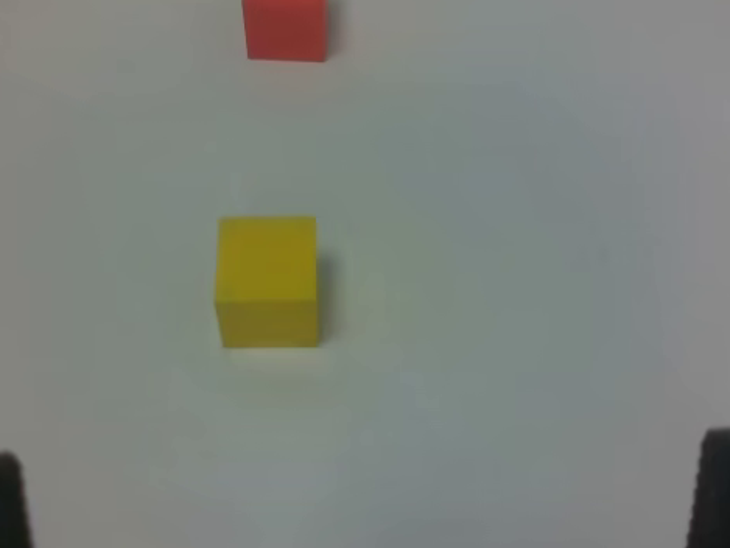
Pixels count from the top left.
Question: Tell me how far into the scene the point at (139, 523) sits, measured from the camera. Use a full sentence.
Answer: Seen from the camera, the point at (139, 523) lies at a depth of 340 millimetres.

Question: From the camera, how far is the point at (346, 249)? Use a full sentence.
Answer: The estimated depth of the point at (346, 249) from the camera is 413 millimetres.

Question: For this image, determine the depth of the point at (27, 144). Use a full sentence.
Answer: Looking through the camera, the point at (27, 144) is about 438 millimetres away.

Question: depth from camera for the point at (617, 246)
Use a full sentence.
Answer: In this image, the depth of the point at (617, 246) is roughly 421 millimetres.

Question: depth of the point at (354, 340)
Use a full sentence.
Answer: The z-distance from the camera to the point at (354, 340) is 388 millimetres.

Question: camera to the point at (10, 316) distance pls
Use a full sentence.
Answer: The point at (10, 316) sits 386 millimetres from the camera.

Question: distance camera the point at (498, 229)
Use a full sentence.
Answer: The range from the camera to the point at (498, 229) is 423 millimetres.

